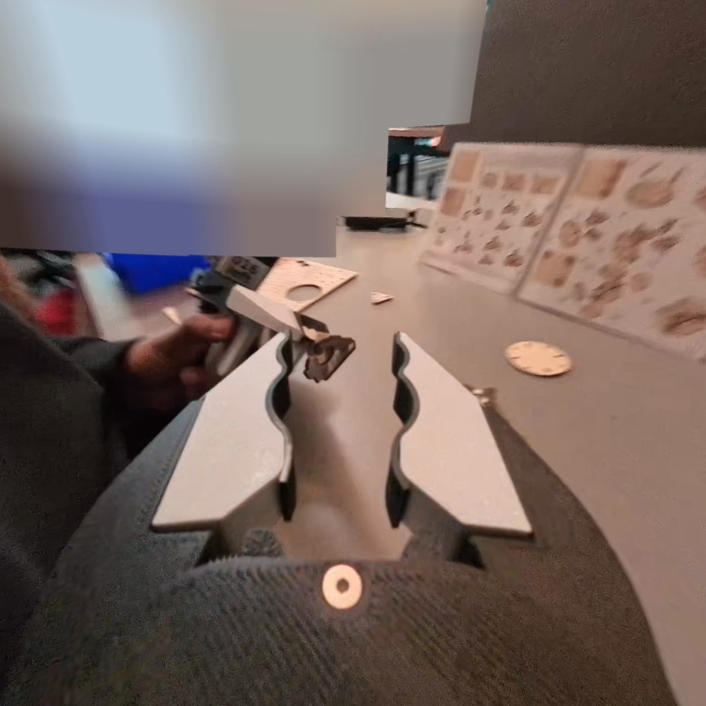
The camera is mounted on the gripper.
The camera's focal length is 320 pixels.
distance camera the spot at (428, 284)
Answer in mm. About 471mm.
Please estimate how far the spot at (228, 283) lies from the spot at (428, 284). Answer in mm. About 329mm.
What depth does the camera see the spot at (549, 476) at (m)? About 0.072m.
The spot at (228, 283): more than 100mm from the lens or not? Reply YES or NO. YES.
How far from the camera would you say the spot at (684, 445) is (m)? About 0.242m.
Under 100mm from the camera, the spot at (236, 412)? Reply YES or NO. YES.
